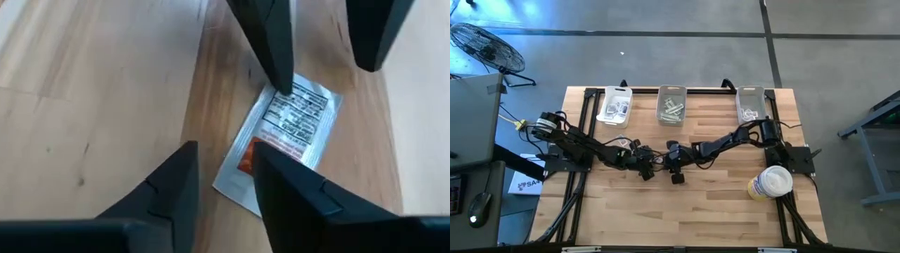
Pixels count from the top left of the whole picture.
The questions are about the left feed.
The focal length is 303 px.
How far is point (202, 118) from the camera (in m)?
0.108
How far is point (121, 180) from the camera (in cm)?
9.3
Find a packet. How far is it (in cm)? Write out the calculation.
Pixel: (288, 134)
Edge pixels: (242, 126), (316, 165)
Apparent size = √((316 - 242)² + (165 - 126)²) = 84 px
True size ≈ 3.0 cm
Depth = focal length · true size / apparent size = 303 · 3.0 / 84 = 10.8 cm
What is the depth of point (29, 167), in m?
0.089
